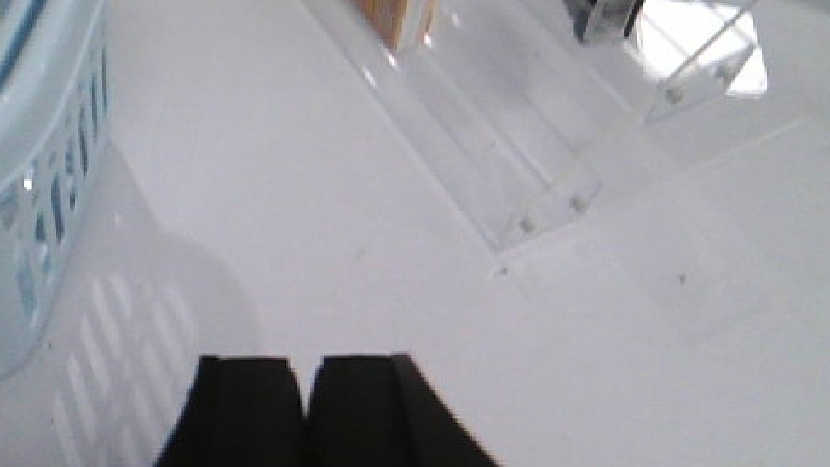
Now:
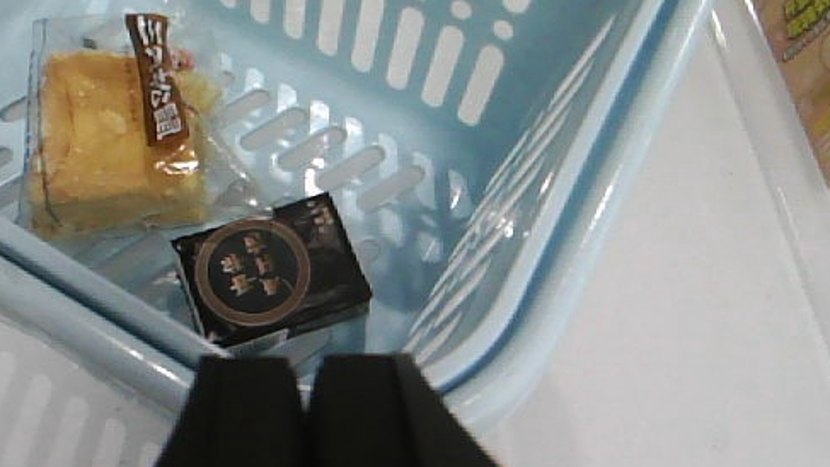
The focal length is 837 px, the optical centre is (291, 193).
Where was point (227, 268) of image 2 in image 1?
out of view
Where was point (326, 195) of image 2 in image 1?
out of view
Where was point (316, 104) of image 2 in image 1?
out of view
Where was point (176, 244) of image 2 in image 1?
out of view
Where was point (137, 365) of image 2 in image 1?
out of view
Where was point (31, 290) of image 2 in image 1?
out of view
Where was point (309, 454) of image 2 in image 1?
on the gripper
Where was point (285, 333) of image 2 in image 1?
out of view
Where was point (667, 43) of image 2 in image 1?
out of view
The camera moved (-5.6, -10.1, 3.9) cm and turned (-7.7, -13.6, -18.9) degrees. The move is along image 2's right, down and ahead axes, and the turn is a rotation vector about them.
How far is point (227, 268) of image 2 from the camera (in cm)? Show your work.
In image 1: out of view, so can't triangulate
Estimated depth ≈ 35.2 cm
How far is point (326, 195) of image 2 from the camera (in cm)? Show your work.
In image 1: out of view, so can't triangulate
Estimated depth ≈ 37.3 cm
